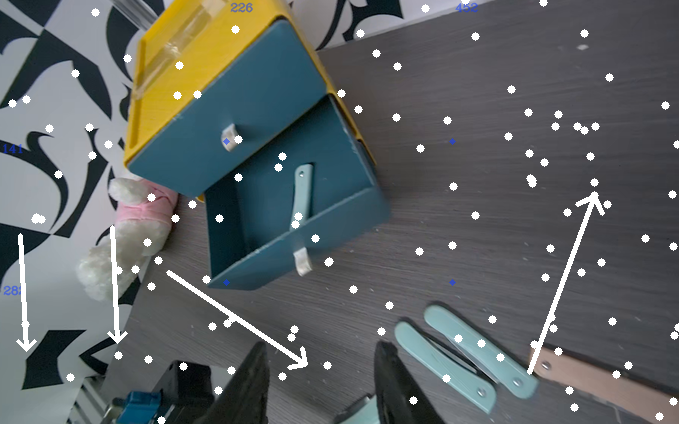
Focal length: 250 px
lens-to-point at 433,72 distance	15 in
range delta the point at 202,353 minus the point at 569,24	4 in
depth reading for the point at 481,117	13 in
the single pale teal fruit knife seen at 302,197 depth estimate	11 in
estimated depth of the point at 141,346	19 in
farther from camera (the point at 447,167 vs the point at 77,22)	the point at 77,22
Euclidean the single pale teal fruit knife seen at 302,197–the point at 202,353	13 in
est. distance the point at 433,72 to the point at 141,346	27 in
